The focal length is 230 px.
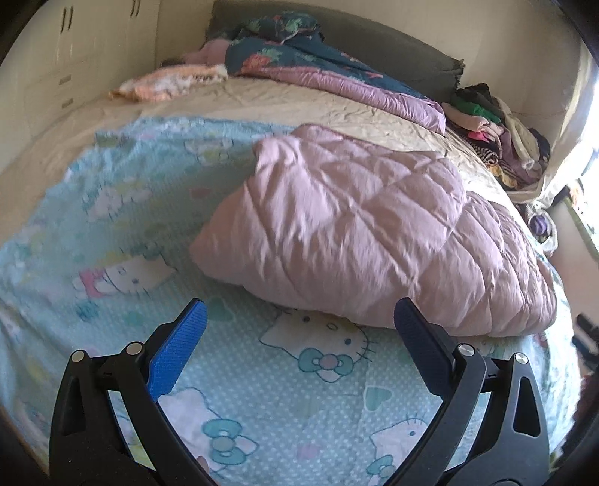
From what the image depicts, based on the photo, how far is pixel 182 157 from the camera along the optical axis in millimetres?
339

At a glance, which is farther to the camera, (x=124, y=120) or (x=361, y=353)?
(x=124, y=120)

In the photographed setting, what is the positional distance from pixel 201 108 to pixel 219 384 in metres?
0.65

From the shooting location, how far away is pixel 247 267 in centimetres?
15.5

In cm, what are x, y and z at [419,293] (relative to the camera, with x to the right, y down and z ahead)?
(9.2, 4.2, 15.7)

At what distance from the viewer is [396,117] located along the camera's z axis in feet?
2.96

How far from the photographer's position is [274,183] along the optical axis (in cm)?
17.1

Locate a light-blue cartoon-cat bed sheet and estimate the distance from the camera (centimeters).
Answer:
[124, 224], 22.9 centimeters

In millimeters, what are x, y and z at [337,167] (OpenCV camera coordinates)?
(36, -68, 211)

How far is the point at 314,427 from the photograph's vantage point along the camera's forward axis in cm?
13.8

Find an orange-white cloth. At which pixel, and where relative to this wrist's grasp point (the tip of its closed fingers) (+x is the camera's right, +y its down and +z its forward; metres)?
(169, 80), offset (-0.491, -0.629, 0.484)

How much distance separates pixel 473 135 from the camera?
1.15 metres

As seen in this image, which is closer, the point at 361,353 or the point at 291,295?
the point at 291,295

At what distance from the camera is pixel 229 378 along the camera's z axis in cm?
15.4

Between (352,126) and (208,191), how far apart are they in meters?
0.52

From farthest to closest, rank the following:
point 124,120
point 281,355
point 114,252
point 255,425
1. point 124,120
2. point 114,252
3. point 281,355
4. point 255,425

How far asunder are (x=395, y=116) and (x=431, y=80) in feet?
3.23

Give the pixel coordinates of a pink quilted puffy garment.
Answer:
(367, 224)

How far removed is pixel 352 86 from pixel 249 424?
118.3 cm

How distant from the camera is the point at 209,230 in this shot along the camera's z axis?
157 mm
